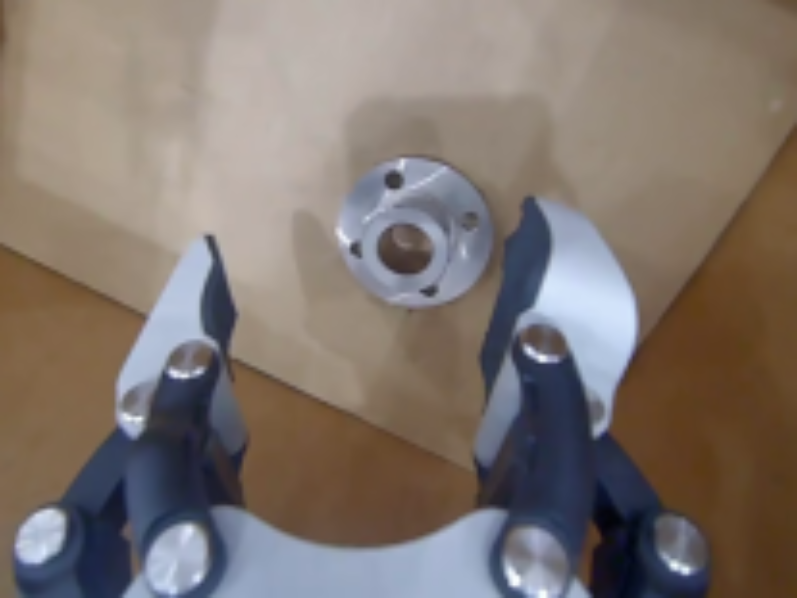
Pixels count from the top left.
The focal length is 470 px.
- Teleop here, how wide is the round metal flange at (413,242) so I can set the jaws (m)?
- about 0.055m
